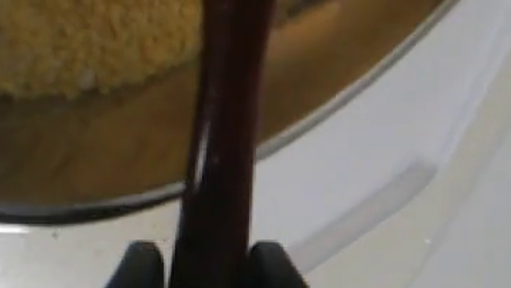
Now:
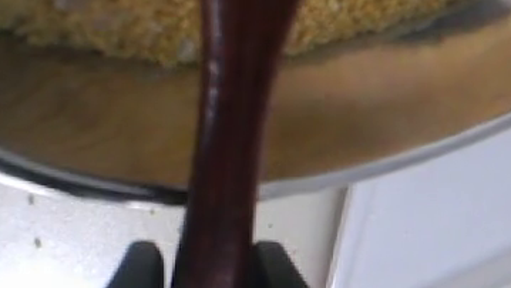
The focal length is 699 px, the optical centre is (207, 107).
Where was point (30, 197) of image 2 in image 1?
out of view
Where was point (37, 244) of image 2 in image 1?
out of view
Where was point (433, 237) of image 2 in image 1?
[286, 209]
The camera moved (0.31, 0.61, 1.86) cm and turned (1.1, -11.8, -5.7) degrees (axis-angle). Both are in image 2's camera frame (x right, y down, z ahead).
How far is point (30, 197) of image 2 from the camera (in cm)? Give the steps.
Same point in image 1: out of view, so can't triangulate
Depth by eye ≈ 17.8 cm
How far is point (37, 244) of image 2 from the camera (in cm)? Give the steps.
Same point in image 1: out of view, so can't triangulate
Depth by eye ≈ 19.3 cm
